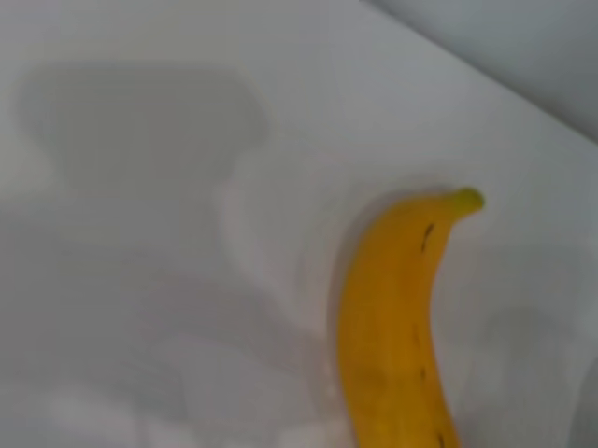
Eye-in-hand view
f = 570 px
Prompt: please estimate depth for point [46, 185]
(Unit: meters)
Response: 0.22 m

Prompt: Distance of point [31, 311] from the lens in meters?
Response: 0.21 m

Prompt: Please report the distance between the lens and point [562, 125]. (Unit: meters)
Response: 0.34 m

Prompt: distance from camera to point [473, 45] in meters?
Response: 0.32 m

Prompt: I need to know if point [381, 136] is closer than 0.2 m to the camera.
Response: No

Prompt: Guess how far point [173, 64] is from the lens. (Unit: meters)
Response: 0.25 m

Prompt: Point [235, 266] is how far from the camera in meters?
Response: 0.24 m

Prompt: how far point [173, 64] from point [46, 185]
(Unit: meters)
Response: 0.08 m

